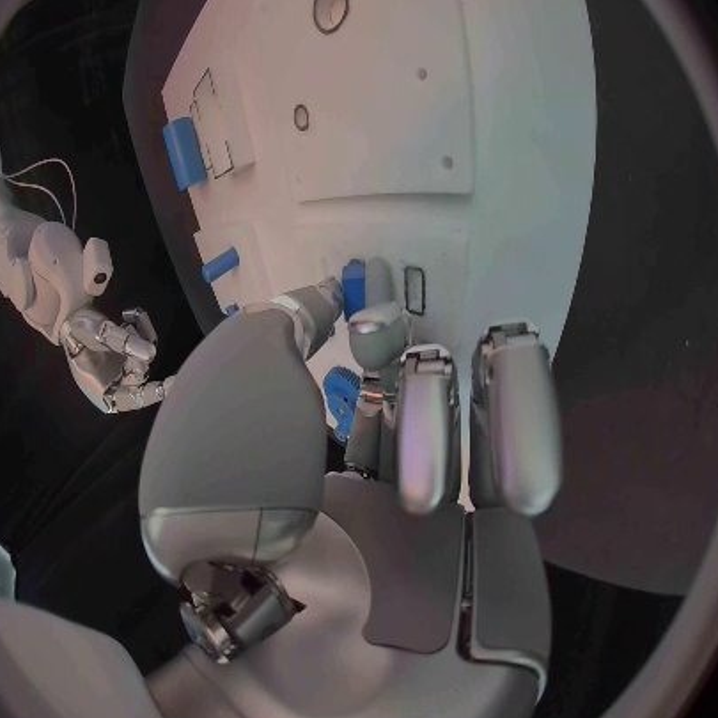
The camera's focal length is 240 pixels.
Operator: Depth reading at the small blue plastic peg at (x=341, y=403), in millimetres? No need to be exact. Answer in a sentence.
Robot: The distance from the camera to the small blue plastic peg at (x=341, y=403) is 227 millimeters.
